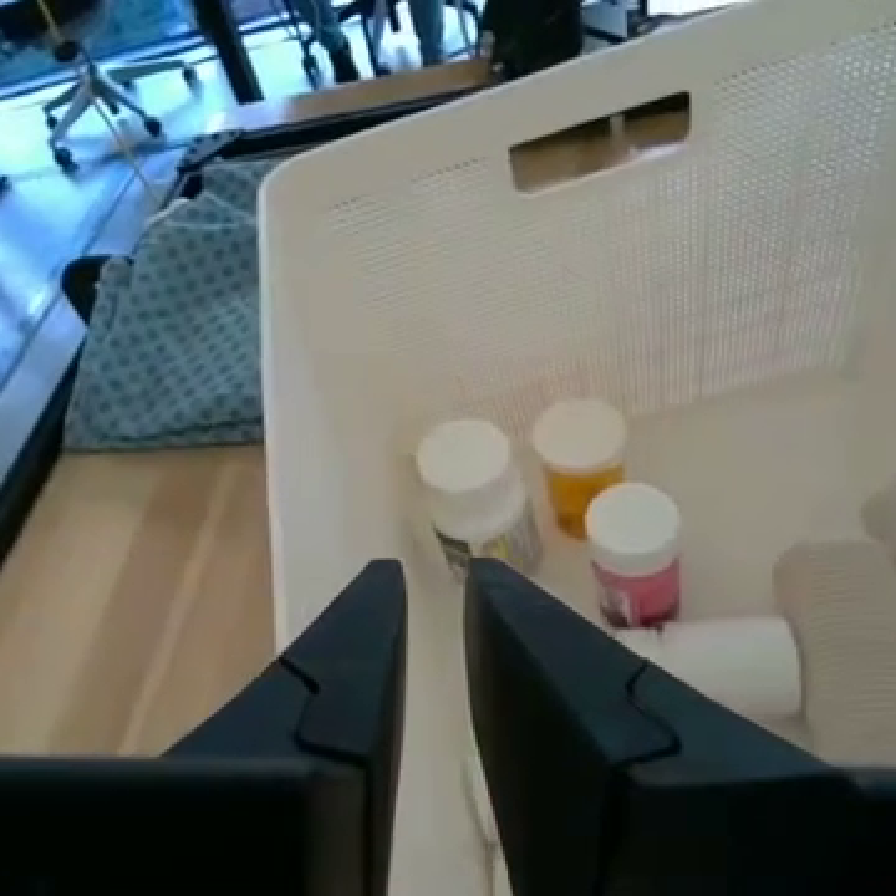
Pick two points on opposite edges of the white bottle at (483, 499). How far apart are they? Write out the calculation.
True size ≈ 4.6 cm
Endpoints: (432, 513), (526, 488)
Size in the image = √((526 − 432)² + (513 − 488)²) = 97 px
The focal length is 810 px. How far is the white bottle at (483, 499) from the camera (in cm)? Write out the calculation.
Distance = focal length × true size ÷ size in the image = 810 × 4.6 ÷ 97 = 38.4 cm
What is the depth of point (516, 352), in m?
0.432
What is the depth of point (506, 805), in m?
0.084
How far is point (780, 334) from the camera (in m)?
0.439
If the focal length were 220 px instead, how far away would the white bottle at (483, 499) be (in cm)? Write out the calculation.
Distance = focal length × true size ÷ size in the image = 220 × 4.6 ÷ 97 = 10.4 cm
